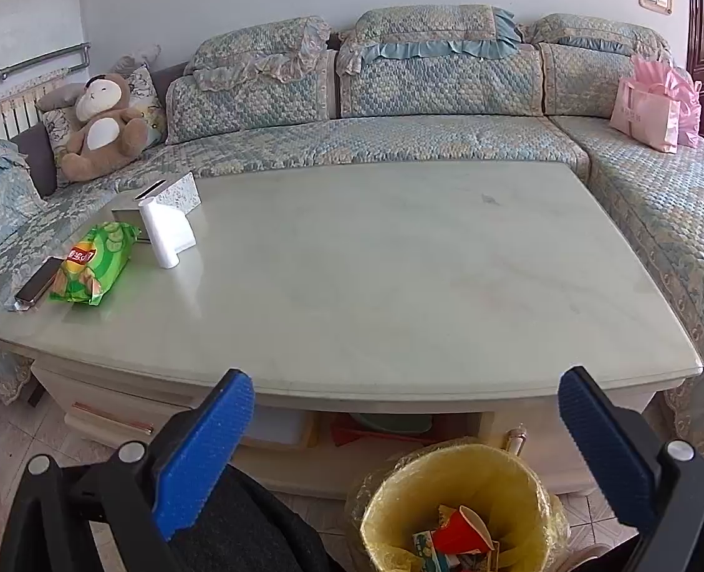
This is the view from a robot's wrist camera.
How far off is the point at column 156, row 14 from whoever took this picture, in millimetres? 1710
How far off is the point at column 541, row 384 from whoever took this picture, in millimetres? 373
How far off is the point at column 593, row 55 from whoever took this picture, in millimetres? 1275
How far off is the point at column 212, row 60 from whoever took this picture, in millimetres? 1633
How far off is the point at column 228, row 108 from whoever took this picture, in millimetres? 1650
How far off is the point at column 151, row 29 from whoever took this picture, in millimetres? 1776
